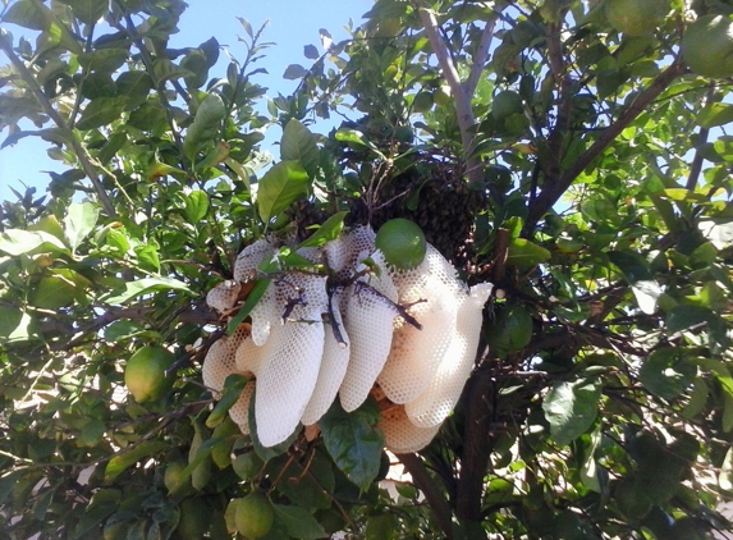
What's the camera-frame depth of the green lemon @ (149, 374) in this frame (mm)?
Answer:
Around 1156 mm.
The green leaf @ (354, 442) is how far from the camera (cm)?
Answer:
The camera is 103.6 cm from the green leaf @ (354, 442).
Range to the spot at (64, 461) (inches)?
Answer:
That's 59.5 in.
